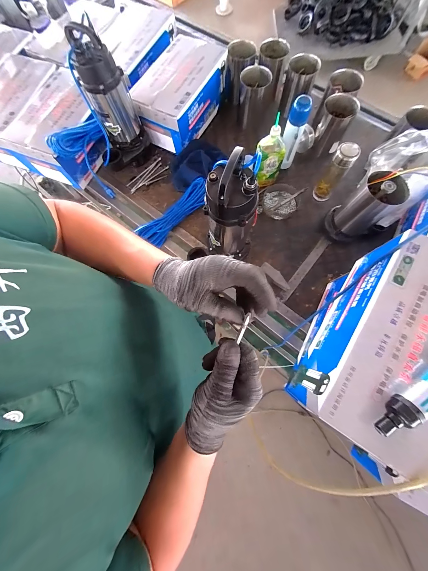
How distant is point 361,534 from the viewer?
1.063 m

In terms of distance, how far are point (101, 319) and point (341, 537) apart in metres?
1.697

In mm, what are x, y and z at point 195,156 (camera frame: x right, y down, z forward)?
(-77, -545, 855)

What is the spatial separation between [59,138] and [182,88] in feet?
1.548

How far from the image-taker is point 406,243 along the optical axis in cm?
38.4

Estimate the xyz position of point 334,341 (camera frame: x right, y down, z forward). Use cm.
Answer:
(25.0, 11.7, 42.2)

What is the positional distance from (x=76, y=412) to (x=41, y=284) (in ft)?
0.423

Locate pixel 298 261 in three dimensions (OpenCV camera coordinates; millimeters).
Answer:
(310, -88, 749)

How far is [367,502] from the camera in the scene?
1198 millimetres

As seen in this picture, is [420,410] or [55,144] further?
[55,144]

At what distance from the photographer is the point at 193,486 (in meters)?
0.274

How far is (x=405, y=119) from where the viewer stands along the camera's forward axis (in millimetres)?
730

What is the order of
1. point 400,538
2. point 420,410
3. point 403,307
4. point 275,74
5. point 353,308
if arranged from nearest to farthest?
point 420,410, point 403,307, point 353,308, point 275,74, point 400,538

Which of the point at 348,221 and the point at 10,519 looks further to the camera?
the point at 348,221

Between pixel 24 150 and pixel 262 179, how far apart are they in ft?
2.874

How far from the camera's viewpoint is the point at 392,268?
1.251ft

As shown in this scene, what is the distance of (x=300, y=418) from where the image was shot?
4.890 ft

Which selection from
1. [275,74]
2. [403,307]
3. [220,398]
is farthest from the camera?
[275,74]

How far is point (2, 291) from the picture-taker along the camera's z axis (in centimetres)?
18.1

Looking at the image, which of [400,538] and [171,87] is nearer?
[171,87]

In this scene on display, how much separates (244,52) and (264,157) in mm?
527

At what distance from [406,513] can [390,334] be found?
162.2cm

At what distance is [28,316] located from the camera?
18.7cm
